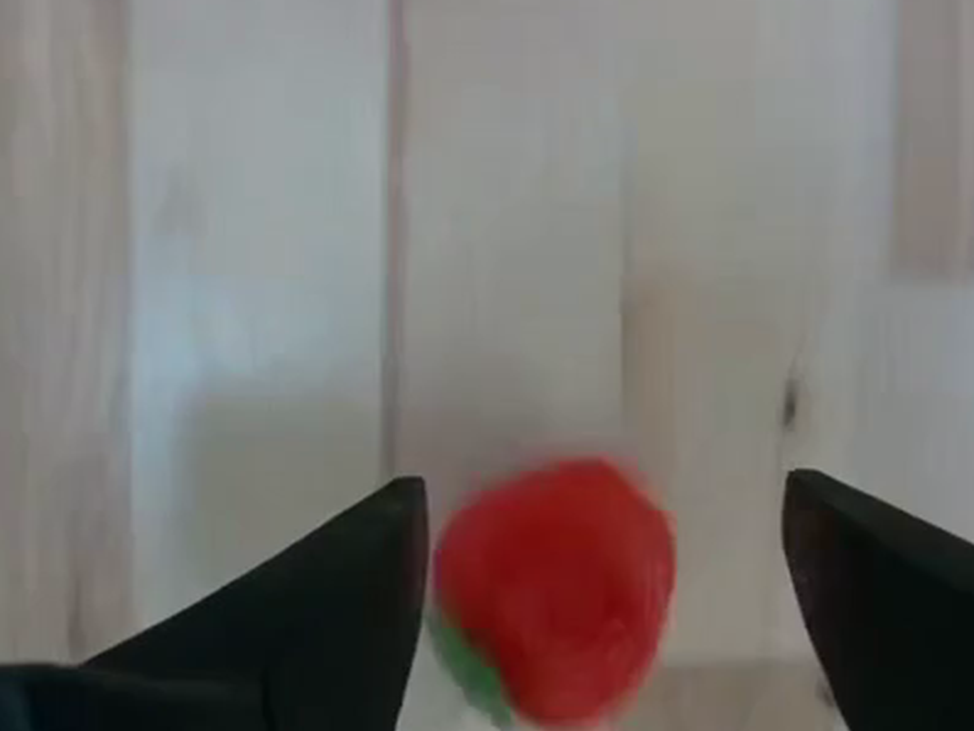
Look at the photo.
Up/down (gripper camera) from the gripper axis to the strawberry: down
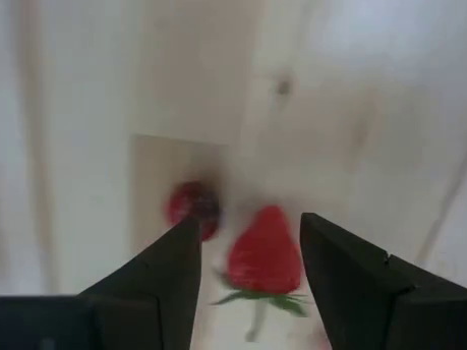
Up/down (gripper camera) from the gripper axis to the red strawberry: down
